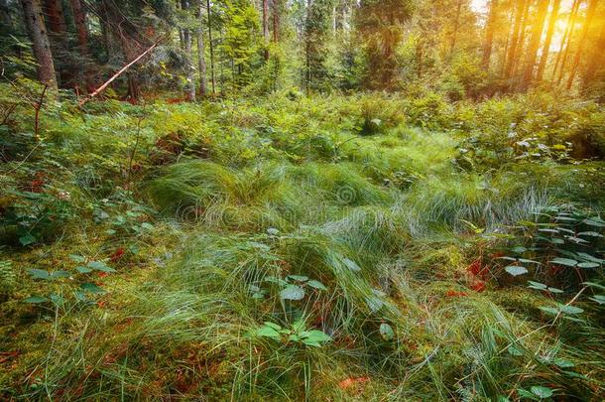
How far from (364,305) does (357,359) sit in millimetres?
279

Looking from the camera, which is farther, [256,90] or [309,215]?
[256,90]

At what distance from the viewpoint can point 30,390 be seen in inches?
35.6

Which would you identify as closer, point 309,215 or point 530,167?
point 309,215

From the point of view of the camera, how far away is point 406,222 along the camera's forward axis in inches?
96.4

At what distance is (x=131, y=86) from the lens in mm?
8602

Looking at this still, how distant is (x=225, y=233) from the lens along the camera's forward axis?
216cm

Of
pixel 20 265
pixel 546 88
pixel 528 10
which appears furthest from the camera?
pixel 528 10

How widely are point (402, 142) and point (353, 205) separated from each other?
315 cm

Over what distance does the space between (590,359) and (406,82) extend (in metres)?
11.2

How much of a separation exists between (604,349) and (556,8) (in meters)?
18.6

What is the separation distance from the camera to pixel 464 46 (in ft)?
62.0

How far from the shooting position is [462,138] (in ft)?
16.8

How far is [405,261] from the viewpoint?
2051 mm

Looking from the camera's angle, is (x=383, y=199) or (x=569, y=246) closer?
(x=569, y=246)

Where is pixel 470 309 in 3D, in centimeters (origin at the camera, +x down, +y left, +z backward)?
(56, -86, -146)

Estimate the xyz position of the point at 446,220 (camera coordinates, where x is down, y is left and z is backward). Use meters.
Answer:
(0.18, -1.34, -2.65)

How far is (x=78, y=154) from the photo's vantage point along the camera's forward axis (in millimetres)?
2742

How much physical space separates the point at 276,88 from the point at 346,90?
11.5 ft

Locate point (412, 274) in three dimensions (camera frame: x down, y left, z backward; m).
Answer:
(0.50, -0.74, -1.93)

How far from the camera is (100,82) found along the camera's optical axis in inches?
331

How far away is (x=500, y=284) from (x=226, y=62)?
14153mm

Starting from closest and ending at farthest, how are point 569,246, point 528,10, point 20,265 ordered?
point 20,265, point 569,246, point 528,10
